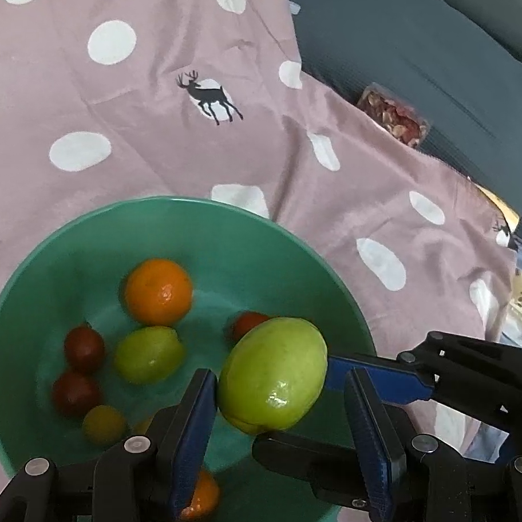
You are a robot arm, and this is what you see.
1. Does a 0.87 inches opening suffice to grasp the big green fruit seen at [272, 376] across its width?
no
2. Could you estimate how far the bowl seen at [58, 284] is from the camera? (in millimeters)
around 181 millimeters
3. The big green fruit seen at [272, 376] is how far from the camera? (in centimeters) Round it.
around 11 centimeters
